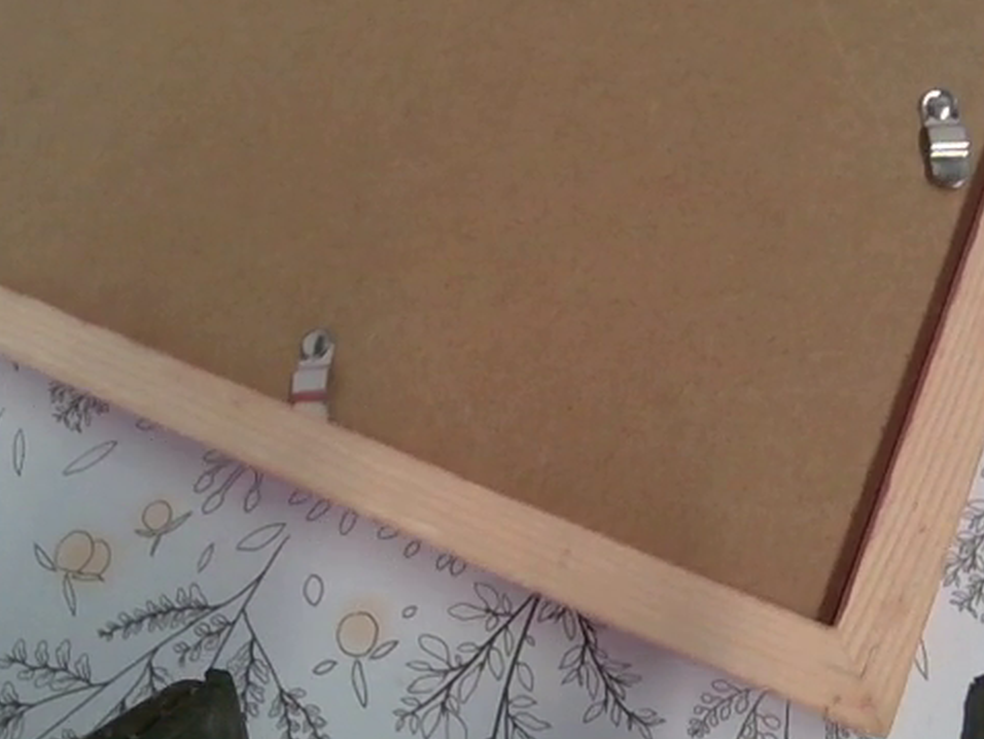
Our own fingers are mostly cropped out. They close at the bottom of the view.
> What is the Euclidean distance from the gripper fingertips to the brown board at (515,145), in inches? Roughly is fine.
6
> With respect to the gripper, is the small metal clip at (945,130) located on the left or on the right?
right
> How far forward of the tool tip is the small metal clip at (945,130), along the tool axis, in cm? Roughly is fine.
12
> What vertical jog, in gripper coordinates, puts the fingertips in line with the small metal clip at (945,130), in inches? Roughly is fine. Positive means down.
-2
